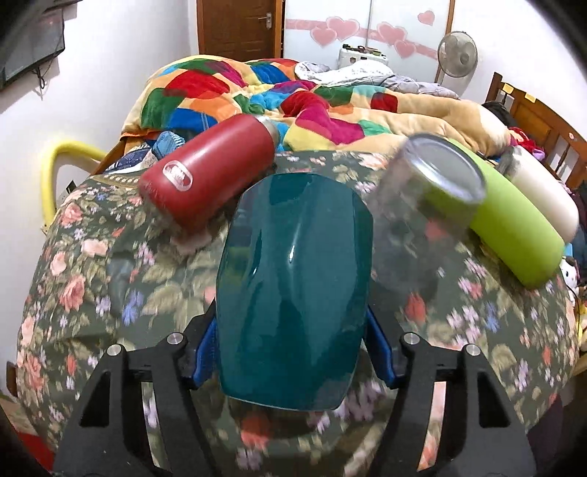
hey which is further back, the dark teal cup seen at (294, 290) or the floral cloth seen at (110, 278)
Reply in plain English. Of the pair the dark teal cup seen at (294, 290) and the floral cloth seen at (110, 278), the one farther out is the floral cloth.
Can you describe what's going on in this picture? A gripper with two black jaws is around a dark teal, rounded object in the foreground. Other cylindrical items in red, grey, green and white are lying or standing behind it on a patterned cloth. Farther back are a colorful blanket, a fan and a door.
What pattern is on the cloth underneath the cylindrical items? It has a print of small flowers and leaves on a dark green background.
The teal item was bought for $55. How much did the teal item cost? $55
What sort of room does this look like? It looks like a lived-in room in a home, with white walls and a brown wooden door at the back.
